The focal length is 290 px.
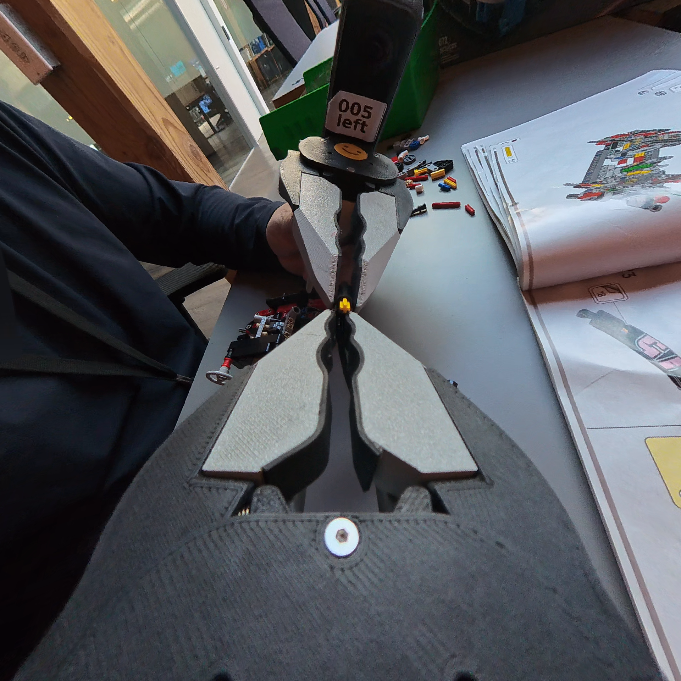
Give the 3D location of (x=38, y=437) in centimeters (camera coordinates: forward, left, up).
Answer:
(22.1, 23.4, -7.5)

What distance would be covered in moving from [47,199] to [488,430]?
0.407 meters

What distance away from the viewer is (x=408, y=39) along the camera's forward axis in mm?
162

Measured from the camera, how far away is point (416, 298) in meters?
0.256

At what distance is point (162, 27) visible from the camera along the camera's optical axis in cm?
324.9

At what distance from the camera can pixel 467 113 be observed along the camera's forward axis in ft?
1.377

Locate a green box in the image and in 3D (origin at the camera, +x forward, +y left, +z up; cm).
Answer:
(294,121), at (50.0, 8.0, 38.3)

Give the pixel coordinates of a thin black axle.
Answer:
(341, 335)

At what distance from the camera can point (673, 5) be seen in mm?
358

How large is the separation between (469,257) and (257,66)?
257.43 inches

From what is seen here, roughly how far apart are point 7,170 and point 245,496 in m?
0.385

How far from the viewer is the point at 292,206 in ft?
0.533

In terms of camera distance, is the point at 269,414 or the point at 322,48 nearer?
the point at 269,414

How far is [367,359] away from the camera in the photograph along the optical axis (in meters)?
0.099

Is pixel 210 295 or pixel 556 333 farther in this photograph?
pixel 210 295

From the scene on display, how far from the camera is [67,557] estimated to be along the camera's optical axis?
256 mm

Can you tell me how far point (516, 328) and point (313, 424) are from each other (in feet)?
0.604

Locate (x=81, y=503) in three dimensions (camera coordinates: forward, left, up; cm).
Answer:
(24.8, 22.4, -14.1)

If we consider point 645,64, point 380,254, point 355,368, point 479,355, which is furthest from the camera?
point 645,64
